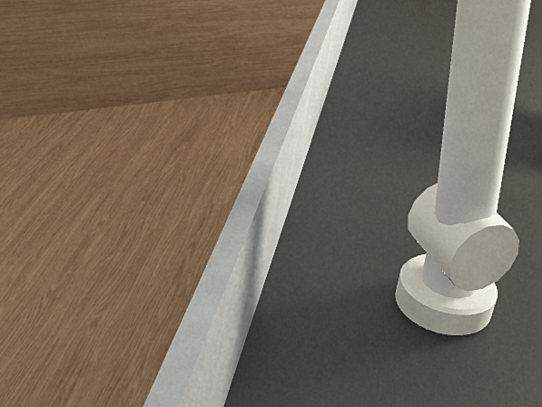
How far away does the spot at (x=437, y=279) sit from the point where this was shot? Give it in cm. Answer in a sentence.
The estimated depth of the spot at (x=437, y=279) from the camera is 82.5 cm.
Tell me the distance from the viewpoint to the spot at (x=475, y=302). Give it in cm. Answer in a sentence.
Along the camera's viewing axis, the spot at (x=475, y=302) is 82.5 cm out.
Is the spot at (x=441, y=92) nearer to the point the photo was taken from than the spot at (x=260, y=183)? Return a boolean.
False
Estimate depth: the spot at (x=435, y=304). Give it in cm. Answer in a sentence.
The distance from the camera to the spot at (x=435, y=304) is 81.6 cm.
